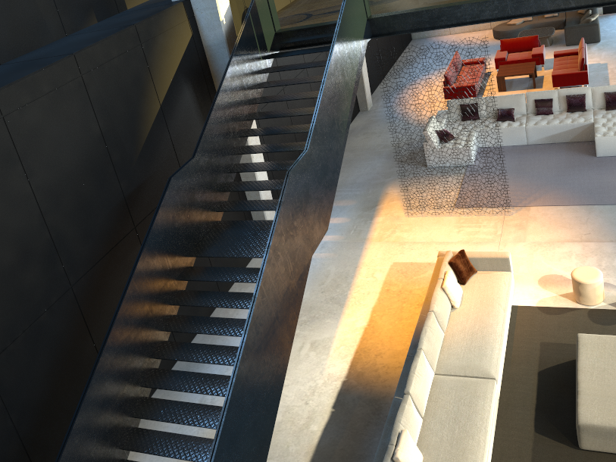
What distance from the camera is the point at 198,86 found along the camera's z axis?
35.5ft

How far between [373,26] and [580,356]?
5.94 metres

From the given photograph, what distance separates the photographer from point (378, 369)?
9.32 meters

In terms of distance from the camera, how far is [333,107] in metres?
9.33

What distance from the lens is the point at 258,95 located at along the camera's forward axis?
35.8 feet

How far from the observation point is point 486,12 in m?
10.2

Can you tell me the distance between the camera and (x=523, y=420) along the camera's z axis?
807cm

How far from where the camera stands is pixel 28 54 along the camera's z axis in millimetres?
8967

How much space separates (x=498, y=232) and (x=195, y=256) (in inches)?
211

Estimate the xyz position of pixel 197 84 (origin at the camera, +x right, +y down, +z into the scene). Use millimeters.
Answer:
(-1841, -2421, 10791)

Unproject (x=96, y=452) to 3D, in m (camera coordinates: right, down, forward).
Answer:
(-2.28, 2.35, 7.56)

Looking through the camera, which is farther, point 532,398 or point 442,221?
point 442,221

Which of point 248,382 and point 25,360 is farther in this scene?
point 25,360

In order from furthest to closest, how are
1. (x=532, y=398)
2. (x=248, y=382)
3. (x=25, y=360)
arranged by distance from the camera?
(x=532, y=398)
(x=25, y=360)
(x=248, y=382)

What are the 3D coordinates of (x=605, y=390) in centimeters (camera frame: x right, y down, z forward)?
(320, 168, 767)

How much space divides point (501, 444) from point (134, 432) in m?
4.15

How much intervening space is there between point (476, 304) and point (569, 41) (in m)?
12.8

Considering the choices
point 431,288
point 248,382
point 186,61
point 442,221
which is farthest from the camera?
point 442,221

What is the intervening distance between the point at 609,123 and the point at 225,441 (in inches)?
401

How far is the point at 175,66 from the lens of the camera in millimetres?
10212

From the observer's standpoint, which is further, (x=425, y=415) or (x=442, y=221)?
(x=442, y=221)

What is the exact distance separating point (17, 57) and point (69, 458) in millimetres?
5269

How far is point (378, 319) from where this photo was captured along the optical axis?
1022cm
